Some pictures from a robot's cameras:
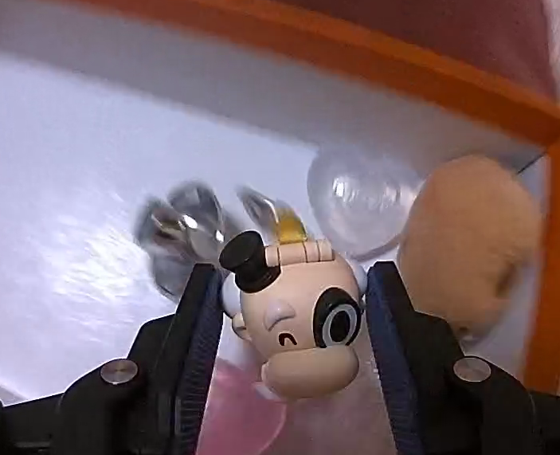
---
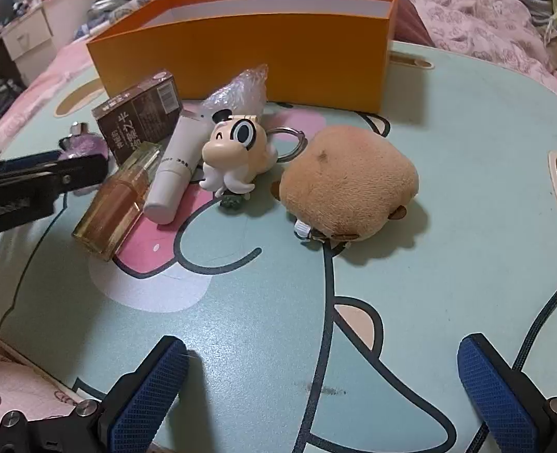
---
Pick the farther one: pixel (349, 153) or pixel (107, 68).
I'd go with pixel (107, 68).
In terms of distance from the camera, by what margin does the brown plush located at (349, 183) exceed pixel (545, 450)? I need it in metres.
Just about 0.080 meters.
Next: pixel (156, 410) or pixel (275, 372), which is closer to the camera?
Pixel (156, 410).
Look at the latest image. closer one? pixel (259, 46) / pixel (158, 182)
The nearer one is pixel (158, 182).
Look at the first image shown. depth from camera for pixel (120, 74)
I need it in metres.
Around 0.155 meters.
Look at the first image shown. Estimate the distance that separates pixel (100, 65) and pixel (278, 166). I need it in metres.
My estimate is 0.070 meters.
